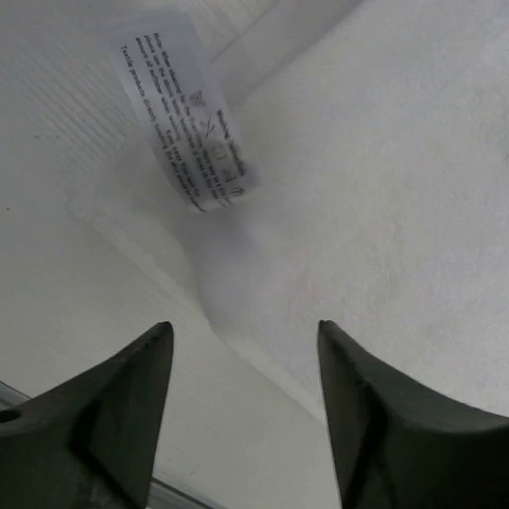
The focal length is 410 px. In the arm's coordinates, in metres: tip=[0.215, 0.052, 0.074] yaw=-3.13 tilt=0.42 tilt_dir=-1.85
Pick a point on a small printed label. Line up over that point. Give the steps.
Small printed label: at (176, 98)
Going straight down, the gripper lands at: (235, 251)
Offset right in the picture ≈ -0.023 m
Offset up in the picture ≈ 0.072 m
Picture right, in the arm's axes = (cos(yaw), sin(yaw)) = (cos(-3.13), sin(-3.13)) = (-1.000, -0.012)
Picture up, in the arm's axes = (-sin(yaw), cos(yaw)) = (0.012, -1.000)
Move = offset right * picture right + offset up * picture up = -0.023 * (-1.000, -0.012) + 0.072 * (0.012, -1.000) = (0.024, -0.072) m
New position = tip + move = (0.215, 0.052) + (0.024, -0.072) = (0.239, -0.020) m
Distance to move = sqrt(0.024^2 + (-0.072)^2) = 0.076 m
Lined up before moving (within 0.02 m)? 0.076 >= 0.02, so no
